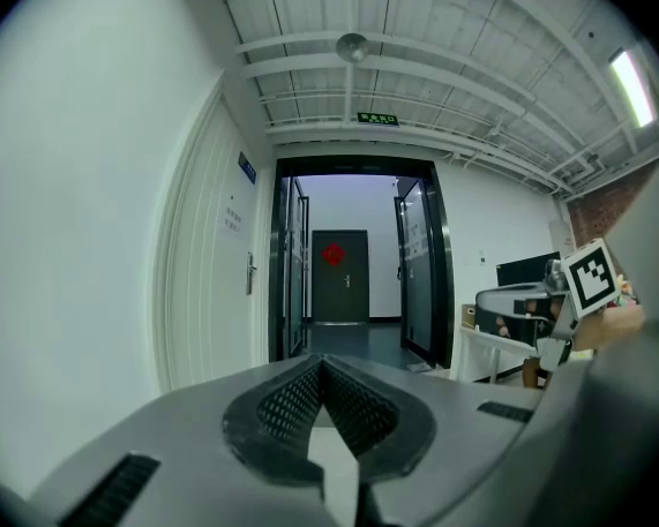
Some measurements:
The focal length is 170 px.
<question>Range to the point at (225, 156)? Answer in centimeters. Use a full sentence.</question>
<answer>From the lens, the point at (225, 156) is about 87.4 cm away.</answer>
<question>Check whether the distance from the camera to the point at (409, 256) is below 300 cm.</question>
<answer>yes</answer>
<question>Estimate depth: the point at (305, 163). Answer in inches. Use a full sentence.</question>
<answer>The point at (305, 163) has a depth from the camera of 74.4 in.</answer>
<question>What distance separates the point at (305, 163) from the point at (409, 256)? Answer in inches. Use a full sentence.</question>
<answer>distance from the point at (305, 163) to the point at (409, 256) is roughly 70.5 in</answer>
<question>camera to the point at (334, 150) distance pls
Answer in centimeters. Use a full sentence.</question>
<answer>Measured from the camera, the point at (334, 150) is 183.3 cm away.</answer>
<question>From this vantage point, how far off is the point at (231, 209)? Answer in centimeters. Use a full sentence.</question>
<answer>The point at (231, 209) has a depth from the camera of 100.2 cm.</answer>
